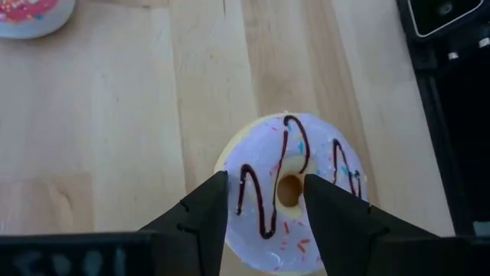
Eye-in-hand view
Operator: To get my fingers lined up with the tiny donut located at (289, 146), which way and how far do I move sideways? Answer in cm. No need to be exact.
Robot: Right: 1 centimeter.
